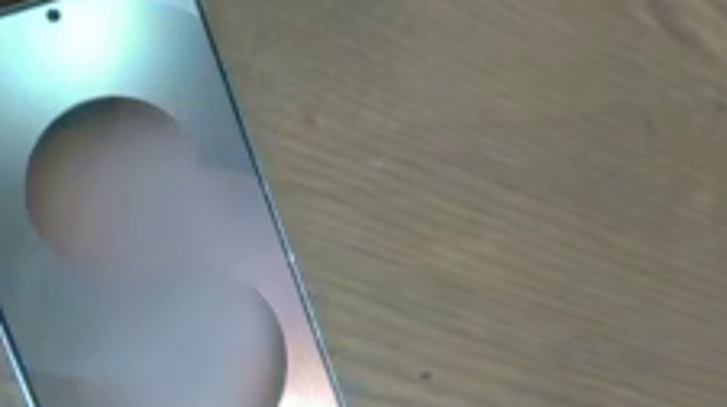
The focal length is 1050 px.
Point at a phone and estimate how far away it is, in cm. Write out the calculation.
Pixel: (69, 92)
Edge pixels: (4, 339), (287, 237)
Size in pixels = √((287 − 4)² + (339 − 237)²) = 301 px
True size ≈ 7.8 cm
Distance from the camera = focal length × true size ÷ size in pixels = 1050 × 7.8 ÷ 301 = 27.2 cm
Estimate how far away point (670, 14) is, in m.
0.40
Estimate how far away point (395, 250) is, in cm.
32.9
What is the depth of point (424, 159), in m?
0.34
